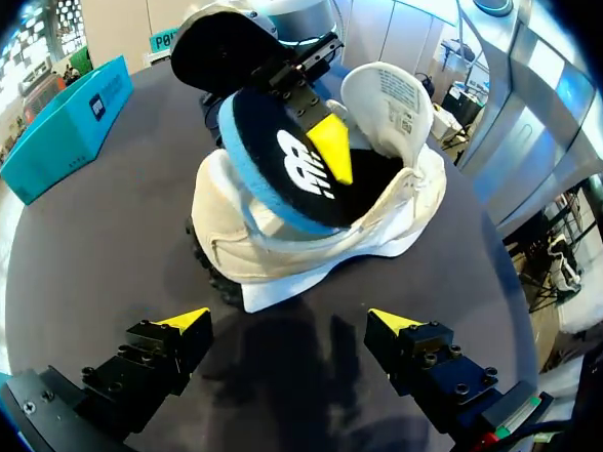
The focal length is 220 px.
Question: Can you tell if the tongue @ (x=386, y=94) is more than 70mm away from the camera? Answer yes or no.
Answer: Yes.

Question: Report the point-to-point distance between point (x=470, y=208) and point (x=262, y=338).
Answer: 345mm.

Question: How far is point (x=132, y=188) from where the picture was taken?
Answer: 228mm.

